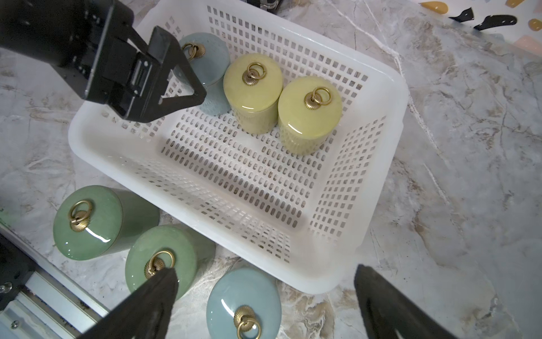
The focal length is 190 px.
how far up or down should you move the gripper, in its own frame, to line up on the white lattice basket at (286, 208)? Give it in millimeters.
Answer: down by 102 millimeters
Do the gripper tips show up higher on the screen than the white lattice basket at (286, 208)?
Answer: no
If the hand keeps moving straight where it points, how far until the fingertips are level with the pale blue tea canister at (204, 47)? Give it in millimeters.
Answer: 223 millimeters
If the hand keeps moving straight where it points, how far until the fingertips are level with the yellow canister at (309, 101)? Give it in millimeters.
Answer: 179 millimeters
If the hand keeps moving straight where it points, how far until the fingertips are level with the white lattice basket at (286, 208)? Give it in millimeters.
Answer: 185 millimeters
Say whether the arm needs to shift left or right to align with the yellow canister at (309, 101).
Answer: right
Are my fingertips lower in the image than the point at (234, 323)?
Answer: no
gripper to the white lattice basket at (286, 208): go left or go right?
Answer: right
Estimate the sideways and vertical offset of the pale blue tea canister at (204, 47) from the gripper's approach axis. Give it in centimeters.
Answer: left by 8.4 centimeters; up by 10.9 centimeters
